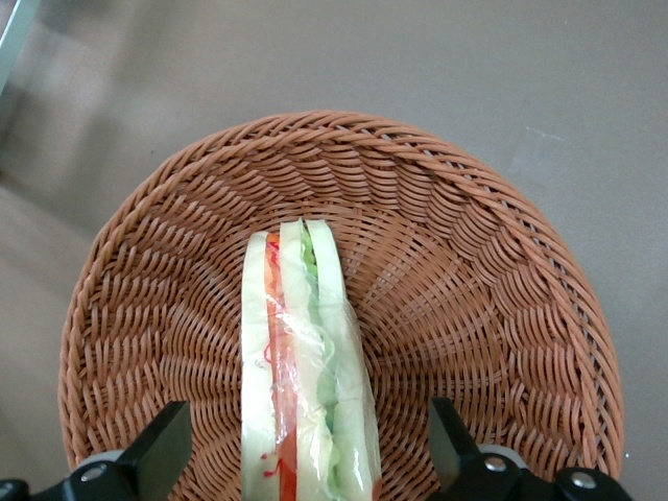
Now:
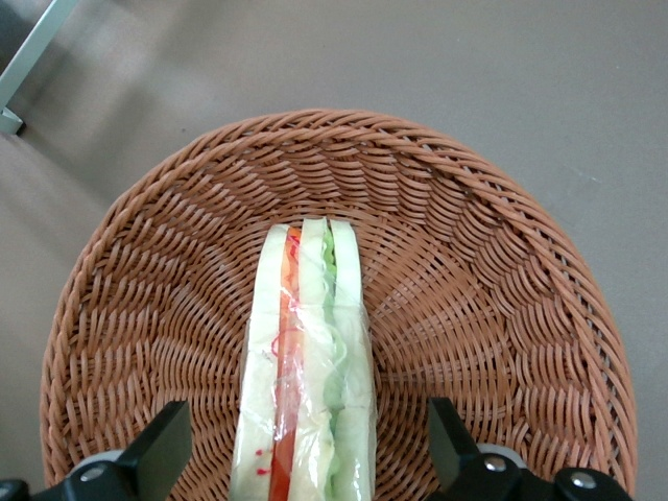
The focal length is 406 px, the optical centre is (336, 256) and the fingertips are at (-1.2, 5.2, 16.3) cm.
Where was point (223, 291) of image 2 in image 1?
[217, 303]
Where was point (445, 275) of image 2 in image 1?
[425, 255]
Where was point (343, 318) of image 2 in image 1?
[329, 316]
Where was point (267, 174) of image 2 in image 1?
[239, 185]
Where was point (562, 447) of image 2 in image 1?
[555, 401]
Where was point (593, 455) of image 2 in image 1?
[582, 406]
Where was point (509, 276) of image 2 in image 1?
[486, 248]
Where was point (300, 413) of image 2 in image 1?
[298, 414]
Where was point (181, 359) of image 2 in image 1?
[188, 373]
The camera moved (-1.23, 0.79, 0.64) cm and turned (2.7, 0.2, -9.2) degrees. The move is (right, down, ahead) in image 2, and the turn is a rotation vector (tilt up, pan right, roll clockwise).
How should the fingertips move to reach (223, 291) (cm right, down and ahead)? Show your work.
Same point in image 1: (217, 303)
Lens distortion: small
Corrected for the turn = (217, 303) rotated by (-2.7, -0.2, 9.2) degrees = (207, 303)
Parallax in x = 207 - 223 = -16 px
Pixels from centre = 207 - 336 = -129 px
Depth = (focal length × move right - pixels from centre × move ahead) / parallax = (406 × (-1.23) - (-129) × 0.64) / (-16) = (-499.38 - (-82.56)) / (-16) = -416.82 / (-16) = 26.1 cm
Right of the camera = (x - centre x) × depth / focal length = (223 - 336) × 26.1 / 406 = -7.3 cm
Down from the camera = (y - centre y) × depth / focal length = (291 - 256) × 26.1 / 406 = 2.2 cm
Offset = (right, down, depth) - fingertips = (-7.3, 2.2, 26.1) - (-1.2, 5.2, 16.3) = (-6.1, -3.0, 9.8) cm
Would the fingertips close on that exact spot? no
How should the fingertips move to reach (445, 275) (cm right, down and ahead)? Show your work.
Same point in image 1: (425, 255)
Lens distortion: small
Corrected for the turn = (425, 255) rotated by (-2.7, -0.2, 9.2) degrees = (421, 288)
Parallax in x = 421 - 445 = -24 px
Pixels from centre = 421 - 336 = 85 px
Depth = (focal length × move right - pixels from centre × move ahead) / parallax = (406 × (-1.23) - 85 × 0.64) / (-24) = (-499.38 - 54.4) / (-24) = -553.78 / (-24) = 23.1 cm
Right of the camera = (x - centre x) × depth / focal length = (445 - 336) × 23.1 / 406 = 6.2 cm
Down from the camera = (y - centre y) × depth / focal length = (275 - 256) × 23.1 / 406 = 1.1 cm
Offset = (right, down, depth) - fingertips = (6.2, 1.1, 23.1) - (-1.2, 5.2, 16.3) = (7.4, -4.1, 6.8) cm
Would the fingertips close on that exact spot? no
